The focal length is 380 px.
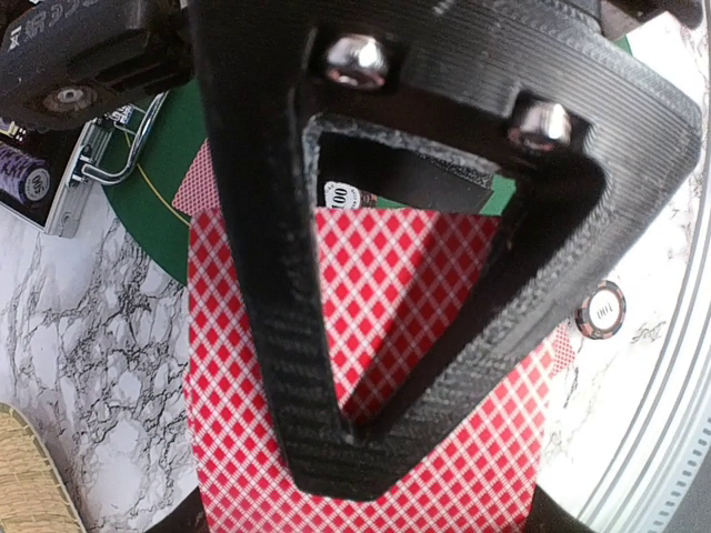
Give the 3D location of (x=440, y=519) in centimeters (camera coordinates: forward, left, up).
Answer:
(5.6, -1.4, -4.4)

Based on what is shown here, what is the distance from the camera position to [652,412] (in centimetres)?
22.8

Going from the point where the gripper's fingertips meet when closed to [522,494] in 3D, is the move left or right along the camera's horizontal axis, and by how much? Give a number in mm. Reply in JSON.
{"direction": "right", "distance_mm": 28}

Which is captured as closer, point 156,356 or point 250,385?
point 250,385

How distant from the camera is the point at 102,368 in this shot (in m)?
0.234

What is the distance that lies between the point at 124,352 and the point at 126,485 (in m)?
0.116

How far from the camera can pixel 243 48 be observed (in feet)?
0.098

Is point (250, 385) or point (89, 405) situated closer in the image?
point (250, 385)

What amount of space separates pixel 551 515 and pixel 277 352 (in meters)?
0.060

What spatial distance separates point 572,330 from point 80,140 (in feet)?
1.233

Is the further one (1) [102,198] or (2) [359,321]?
(1) [102,198]

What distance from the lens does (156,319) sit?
235mm

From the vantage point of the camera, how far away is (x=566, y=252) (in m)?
0.042

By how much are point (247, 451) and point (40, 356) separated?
0.316 meters

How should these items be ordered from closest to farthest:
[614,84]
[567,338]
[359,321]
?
[614,84], [359,321], [567,338]

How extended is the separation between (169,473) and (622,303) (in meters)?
0.351

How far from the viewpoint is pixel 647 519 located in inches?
8.79

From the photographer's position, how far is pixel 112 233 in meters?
0.237

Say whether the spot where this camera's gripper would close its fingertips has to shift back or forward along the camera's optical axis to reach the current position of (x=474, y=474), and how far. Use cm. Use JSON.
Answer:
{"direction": "back", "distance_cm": 3.7}

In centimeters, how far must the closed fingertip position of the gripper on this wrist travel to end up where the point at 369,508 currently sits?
3.9

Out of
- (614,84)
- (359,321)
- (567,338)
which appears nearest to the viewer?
(614,84)

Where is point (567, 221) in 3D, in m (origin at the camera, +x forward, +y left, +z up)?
(0.043, -0.026, 0.007)

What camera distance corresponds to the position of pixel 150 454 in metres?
0.231

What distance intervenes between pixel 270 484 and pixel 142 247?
234mm

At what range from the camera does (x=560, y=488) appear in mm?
227

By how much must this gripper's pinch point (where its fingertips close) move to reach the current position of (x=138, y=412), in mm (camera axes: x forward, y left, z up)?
(140, 168, -50)

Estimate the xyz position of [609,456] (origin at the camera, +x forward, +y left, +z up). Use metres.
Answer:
(0.227, -0.195, -0.144)
